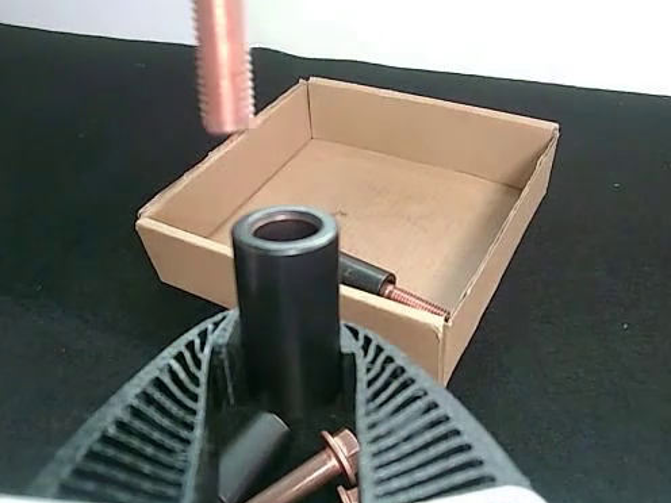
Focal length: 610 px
[request] Is the surface at (449, 368) in excess of 0.2 meters from the lens? Answer yes or no.
[reply] Yes.
[request] Would the surface at (609, 16) be farther from the viewpoint than the surface at (660, 196)? Answer yes or no.
[reply] Yes.
[request] Which is more close to camera, the surface at (480, 58) or the surface at (589, 403)? Tell me briefly.
[reply] Looks like the surface at (589, 403).
[request] How far away from the viewer does the surface at (329, 157) sit? Tell me briefly.
[reply] Roughly 0.419 meters.
[request] Give the 3D distance separating the surface at (480, 58) and the surface at (449, 368). Tell me briefly.
[reply] 0.329 meters
[request] The surface at (417, 56) — depth? Tell me briefly.
[reply] Depth: 0.521 meters.
